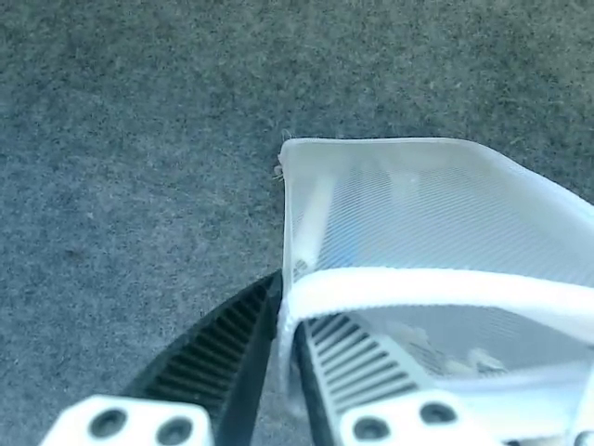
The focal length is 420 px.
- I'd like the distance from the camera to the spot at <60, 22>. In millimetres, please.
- I'd estimate 289 mm.
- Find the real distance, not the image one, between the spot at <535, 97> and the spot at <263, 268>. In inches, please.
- Just about 9.0 in.
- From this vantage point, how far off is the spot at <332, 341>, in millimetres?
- The camera is 97 mm from the spot at <332, 341>.
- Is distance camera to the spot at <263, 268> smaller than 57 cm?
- Yes
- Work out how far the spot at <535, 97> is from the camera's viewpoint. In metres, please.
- Roughly 0.301 m.
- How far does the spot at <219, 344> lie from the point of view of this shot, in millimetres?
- Close to 97 mm.
